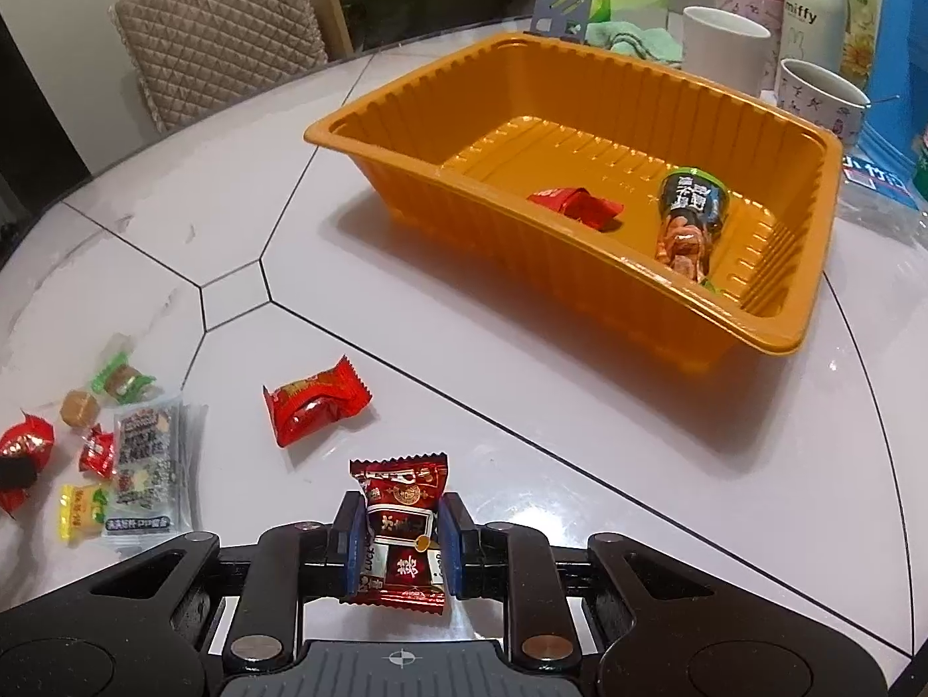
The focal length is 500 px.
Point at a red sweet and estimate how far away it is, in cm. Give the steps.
Location: (334, 395)
Edges: (271, 418), (362, 383)
Apparent span = √((362 - 271)² + (418 - 383)²) = 97 px
Physical span ≈ 4.4 cm
Depth = focal length · physical span / apparent span = 500 · 4.4 / 97 = 22.7 cm
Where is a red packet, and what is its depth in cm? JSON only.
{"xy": [400, 569], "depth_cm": 13.0}
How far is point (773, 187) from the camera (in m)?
0.238
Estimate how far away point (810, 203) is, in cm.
17.1
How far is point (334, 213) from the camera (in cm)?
32.4
